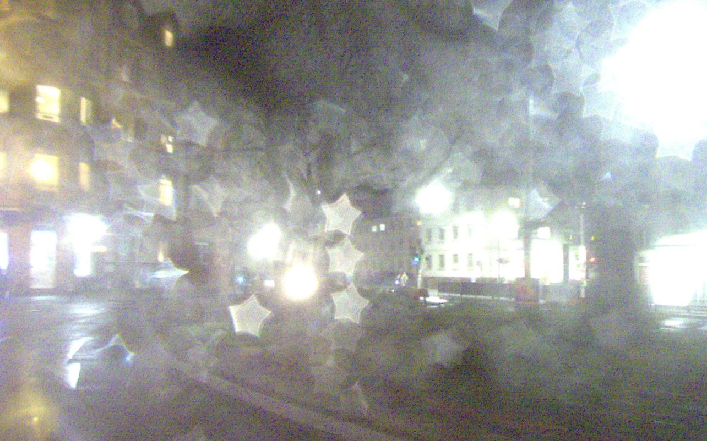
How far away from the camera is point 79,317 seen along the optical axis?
55.8 ft

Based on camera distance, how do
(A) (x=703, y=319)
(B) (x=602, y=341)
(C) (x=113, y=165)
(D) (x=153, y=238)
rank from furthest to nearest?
(D) (x=153, y=238) > (C) (x=113, y=165) > (A) (x=703, y=319) > (B) (x=602, y=341)

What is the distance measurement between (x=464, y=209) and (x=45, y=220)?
132 feet

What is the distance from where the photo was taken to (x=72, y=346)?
35.3ft

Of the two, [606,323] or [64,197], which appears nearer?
[606,323]

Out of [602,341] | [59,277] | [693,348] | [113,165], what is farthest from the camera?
[113,165]

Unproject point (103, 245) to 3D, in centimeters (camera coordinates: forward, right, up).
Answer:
(3317, -1477, -147)

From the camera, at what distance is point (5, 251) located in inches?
1132

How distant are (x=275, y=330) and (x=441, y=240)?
5203 cm

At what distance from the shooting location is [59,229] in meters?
29.9

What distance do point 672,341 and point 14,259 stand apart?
30.9 meters

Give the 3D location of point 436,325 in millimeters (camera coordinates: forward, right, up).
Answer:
(8842, 1367, -1672)

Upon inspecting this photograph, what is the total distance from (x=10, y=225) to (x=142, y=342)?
71.5ft

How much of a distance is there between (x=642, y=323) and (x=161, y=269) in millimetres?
34212

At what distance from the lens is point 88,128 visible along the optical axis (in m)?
32.7

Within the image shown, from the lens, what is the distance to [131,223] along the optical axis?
2983cm

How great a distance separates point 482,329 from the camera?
822 cm

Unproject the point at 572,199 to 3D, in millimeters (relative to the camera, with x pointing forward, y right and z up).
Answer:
(55774, 22530, 2042)

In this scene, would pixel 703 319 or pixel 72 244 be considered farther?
pixel 72 244

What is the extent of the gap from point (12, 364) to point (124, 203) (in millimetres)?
27760

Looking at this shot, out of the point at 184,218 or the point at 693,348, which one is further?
the point at 184,218

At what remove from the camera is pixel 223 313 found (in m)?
14.9

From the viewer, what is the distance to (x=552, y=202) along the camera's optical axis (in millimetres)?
55993
